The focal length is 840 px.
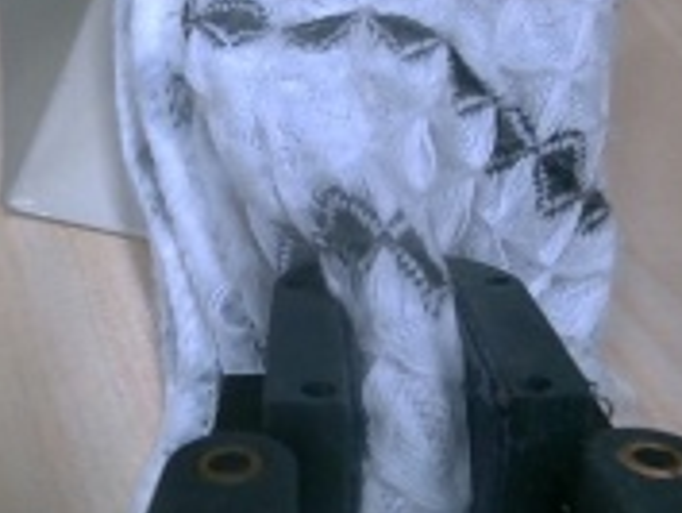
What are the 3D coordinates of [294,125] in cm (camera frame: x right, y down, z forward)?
(-0.5, -1.5, 9.6)

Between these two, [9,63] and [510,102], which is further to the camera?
[9,63]

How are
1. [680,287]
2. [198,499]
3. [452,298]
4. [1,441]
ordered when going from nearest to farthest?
[198,499]
[452,298]
[1,441]
[680,287]

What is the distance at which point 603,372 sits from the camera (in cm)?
11.3

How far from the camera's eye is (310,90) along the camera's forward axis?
0.098 metres

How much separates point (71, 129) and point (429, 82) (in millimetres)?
64

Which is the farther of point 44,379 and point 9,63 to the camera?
point 9,63

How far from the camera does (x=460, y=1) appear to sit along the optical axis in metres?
0.109

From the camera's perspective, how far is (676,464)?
2.74 inches

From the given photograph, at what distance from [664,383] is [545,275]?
0.111 feet

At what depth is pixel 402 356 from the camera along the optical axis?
0.085 metres

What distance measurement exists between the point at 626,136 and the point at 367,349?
0.079 metres

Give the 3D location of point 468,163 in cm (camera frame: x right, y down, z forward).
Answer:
(1.5, -1.1, 9.8)

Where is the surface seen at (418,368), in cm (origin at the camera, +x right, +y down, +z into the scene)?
(0.8, 1.1, 8.5)

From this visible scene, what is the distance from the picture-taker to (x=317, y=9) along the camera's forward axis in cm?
10.3

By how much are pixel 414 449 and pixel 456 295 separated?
1.8 cm

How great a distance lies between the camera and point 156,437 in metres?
0.108

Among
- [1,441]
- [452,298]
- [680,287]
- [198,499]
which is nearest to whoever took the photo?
[198,499]

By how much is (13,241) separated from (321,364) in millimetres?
68

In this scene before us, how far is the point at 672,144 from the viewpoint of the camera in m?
0.145

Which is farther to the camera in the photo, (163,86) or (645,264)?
(645,264)

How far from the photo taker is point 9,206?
0.420 ft

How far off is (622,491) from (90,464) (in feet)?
0.238
